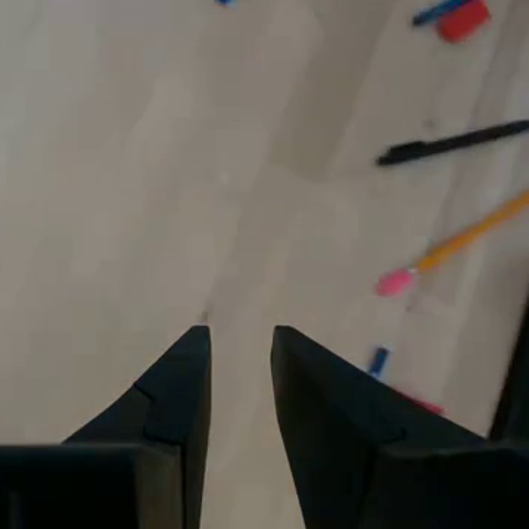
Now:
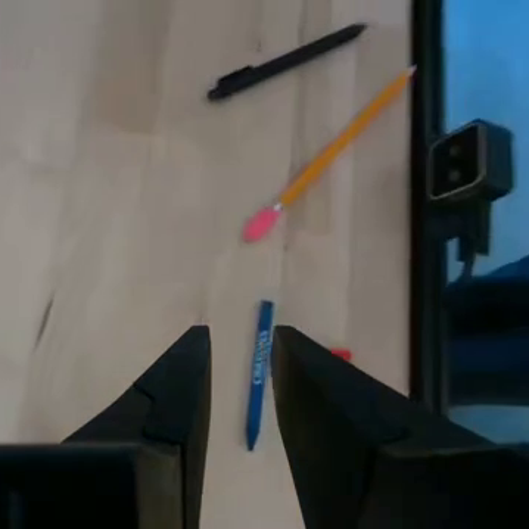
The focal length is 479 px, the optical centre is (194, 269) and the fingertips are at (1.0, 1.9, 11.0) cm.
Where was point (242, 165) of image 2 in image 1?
[390, 228]
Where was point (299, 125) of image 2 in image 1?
[448, 203]
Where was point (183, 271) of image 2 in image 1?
[319, 308]
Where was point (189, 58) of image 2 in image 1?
[370, 125]
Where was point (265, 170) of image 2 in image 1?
[407, 235]
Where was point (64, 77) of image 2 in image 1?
[260, 124]
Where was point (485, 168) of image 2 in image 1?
out of view
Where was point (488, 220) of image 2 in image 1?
out of view
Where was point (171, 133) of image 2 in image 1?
[337, 189]
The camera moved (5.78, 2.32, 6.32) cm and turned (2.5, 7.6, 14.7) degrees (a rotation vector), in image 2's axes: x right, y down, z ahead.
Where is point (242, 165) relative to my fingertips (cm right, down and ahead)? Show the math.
In image 1: (390, 228)
Lens distortion: small
Corrected for the turn = (390, 228) rotated by (-2.5, -7.6, -14.7) degrees = (306, 212)
Shift in x = 306 − 242 = 64 px
Pixels from centre = 306 − 194 = 112 px
Depth = (focal length × move right − pixels from centre × move ahead) ÷ shift = (479 × 5.78 − 112 × 6.32) ÷ 64 = (2768.62 − 707.84) ÷ 64 = 2060.78 ÷ 64 = 32.2 cm
Right of the camera = (x − centre x) × depth ÷ focal length = (242 − 194) × 32.2 ÷ 479 = 3.2 cm
Down from the camera = (y − centre y) × depth ÷ focal length = (165 − 269) × 32.2 ÷ 479 = -7.0 cm
From the fingertips = (right, down, depth) − fingertips = (3.2, -7.0, 32.2) − (1.0, 1.9, 11.0) = (2.2, -8.9, 21.2) cm
Between the fingers? no
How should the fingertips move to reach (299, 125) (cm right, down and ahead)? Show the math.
In image 1: (448, 203)
Lens distortion: small
Corrected for the turn = (448, 203) rotated by (-2.5, -7.6, -14.7) degrees = (350, 177)
Shift in y = 177 − 125 = 52 px
Pixels from centre = 177 − 269 = -92 px
Depth = (focal length × move down − pixels from centre × move ahead) ÷ shift = (479 × 2.32 − (-92) × 6.32) ÷ 52 = (1111.28 − (-581.44)) ÷ 52 = 1692.72 ÷ 52 = 32.6 cm
Right of the camera = (x − centre x) × depth ÷ focal length = (299 − 194) × 32.6 ÷ 479 = 7.1 cm
Down from the camera = (y − centre y) × depth ÷ focal length = (125 − 269) × 32.6 ÷ 479 = -9.8 cm
From the fingertips = (right, down, depth) − fingertips = (7.1, -9.8, 32.6) − (1.0, 1.9, 11.0) = (6.1, -11.7, 21.6) cm
Between the fingers? no
